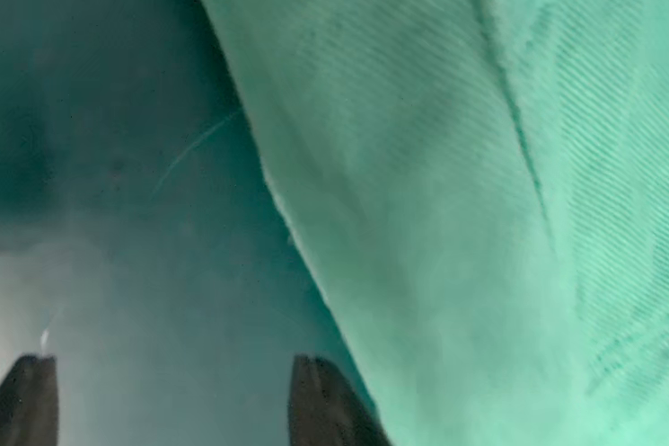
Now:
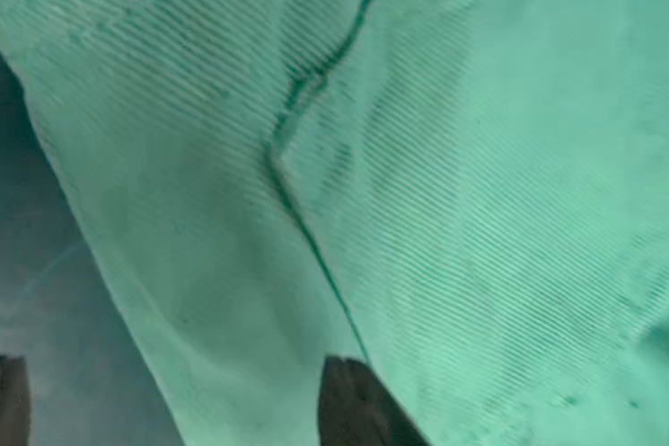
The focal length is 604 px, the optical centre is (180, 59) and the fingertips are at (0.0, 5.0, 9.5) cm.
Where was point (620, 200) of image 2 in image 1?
out of view
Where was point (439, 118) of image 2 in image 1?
out of view
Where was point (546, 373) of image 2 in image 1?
out of view
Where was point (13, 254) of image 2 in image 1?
[159, 129]
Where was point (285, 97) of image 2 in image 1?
out of view
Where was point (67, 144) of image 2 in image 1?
out of view
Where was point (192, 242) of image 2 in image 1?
[376, 93]
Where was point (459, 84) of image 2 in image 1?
out of view
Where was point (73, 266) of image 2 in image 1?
[217, 143]
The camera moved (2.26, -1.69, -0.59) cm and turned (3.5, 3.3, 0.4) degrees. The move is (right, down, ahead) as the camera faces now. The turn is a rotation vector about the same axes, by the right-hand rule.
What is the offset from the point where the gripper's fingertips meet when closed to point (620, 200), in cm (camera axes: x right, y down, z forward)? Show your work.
Match in image 1: out of view, so can't triangulate
Estimated depth ≈ 15.2 cm
Right of the camera ≈ 11.1 cm
Down from the camera ≈ 3.3 cm
Offset = (right, down, depth) - fingertips = (11.1, 3.3, 15.2) - (0.0, 5.0, 9.5) = (11.1, -1.7, 5.7) cm
Would the fingertips close on that exact spot? no
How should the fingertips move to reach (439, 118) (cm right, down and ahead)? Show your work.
Match in image 1: out of view, so can't triangulate
Estimated depth ≈ 13.0 cm
Right of the camera = (x - centre x) · depth / focal length = (439 - 180) · 13.0 / 604 = 5.6 cm
Down from the camera = (y - centre y) · depth / focal length = (118 - 59) · 13.0 / 604 = 1.3 cm
Offset = (right, down, depth) - fingertips = (5.6, 1.3, 13.0) - (0.0, 5.0, 9.5) = (5.6, -3.7, 3.5) cm
Would the fingertips close on that exact spot? no
